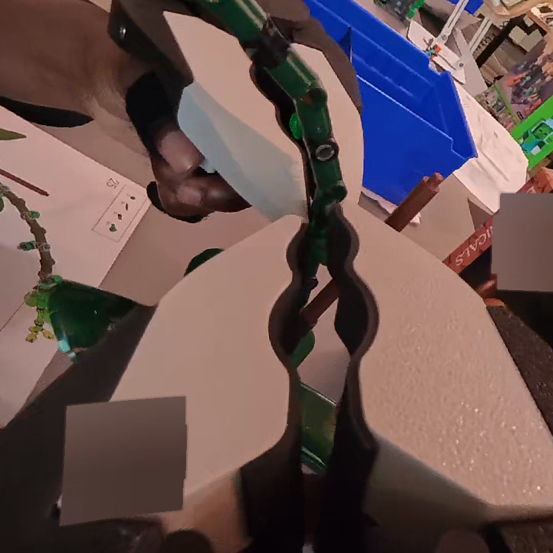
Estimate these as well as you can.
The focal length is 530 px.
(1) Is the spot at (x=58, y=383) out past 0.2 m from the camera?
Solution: No
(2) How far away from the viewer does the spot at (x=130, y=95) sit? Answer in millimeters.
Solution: 201 mm
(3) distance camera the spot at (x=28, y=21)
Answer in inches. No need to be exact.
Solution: 10 in
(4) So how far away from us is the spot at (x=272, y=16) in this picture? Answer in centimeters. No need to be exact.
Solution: 20 cm
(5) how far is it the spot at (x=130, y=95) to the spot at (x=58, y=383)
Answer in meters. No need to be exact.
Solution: 0.15 m
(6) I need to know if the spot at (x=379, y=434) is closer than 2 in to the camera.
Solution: No
